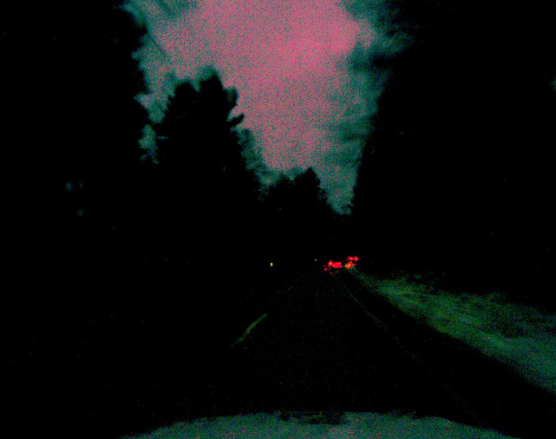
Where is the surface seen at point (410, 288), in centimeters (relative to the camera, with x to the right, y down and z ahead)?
(639, 313, 1864)

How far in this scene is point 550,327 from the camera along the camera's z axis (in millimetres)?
7573

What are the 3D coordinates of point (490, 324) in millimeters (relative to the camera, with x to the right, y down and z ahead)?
(4900, 2312, 8858)

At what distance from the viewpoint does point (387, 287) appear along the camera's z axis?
1996 cm

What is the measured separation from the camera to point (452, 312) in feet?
36.4

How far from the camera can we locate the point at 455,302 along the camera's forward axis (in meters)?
12.6

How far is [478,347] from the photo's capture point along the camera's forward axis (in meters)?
6.49

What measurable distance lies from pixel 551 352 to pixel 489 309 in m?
4.84

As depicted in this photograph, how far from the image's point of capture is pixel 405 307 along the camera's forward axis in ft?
37.7

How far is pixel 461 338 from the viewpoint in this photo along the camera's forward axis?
6.88m

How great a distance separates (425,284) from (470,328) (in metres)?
11.2

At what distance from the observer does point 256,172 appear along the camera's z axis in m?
61.0

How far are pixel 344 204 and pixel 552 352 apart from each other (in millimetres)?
48081

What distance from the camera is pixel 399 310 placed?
10982mm

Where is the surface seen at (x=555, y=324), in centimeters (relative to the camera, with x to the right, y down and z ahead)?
(574, 209, 787)
